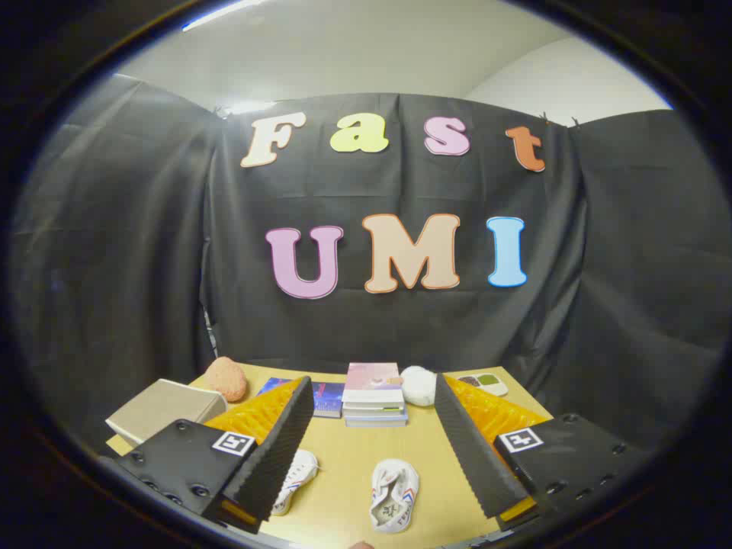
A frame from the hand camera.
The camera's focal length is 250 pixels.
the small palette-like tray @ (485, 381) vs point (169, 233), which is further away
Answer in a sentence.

When the small palette-like tray @ (485, 381) and point (169, 233) are compared by camera distance, the farther is point (169, 233).

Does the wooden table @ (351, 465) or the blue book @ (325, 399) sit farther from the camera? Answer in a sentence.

In this photo, of the wooden table @ (351, 465) and the blue book @ (325, 399), the more distant one is the blue book.

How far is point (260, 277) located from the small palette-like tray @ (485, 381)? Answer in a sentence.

The estimated distance from the small palette-like tray @ (485, 381) to point (260, 277) is 960 mm.

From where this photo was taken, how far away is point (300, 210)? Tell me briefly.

In camera coordinates, point (300, 210) has a depth of 945 mm.

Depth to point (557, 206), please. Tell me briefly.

Point (557, 206) has a depth from the camera of 826 mm.

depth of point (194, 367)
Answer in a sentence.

Relative to the camera, point (194, 367) sits at a depth of 853 mm.

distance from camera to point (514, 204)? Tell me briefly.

The camera depth at point (514, 204) is 889 mm.

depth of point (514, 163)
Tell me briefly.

The camera is separated from point (514, 163) by 865 mm.

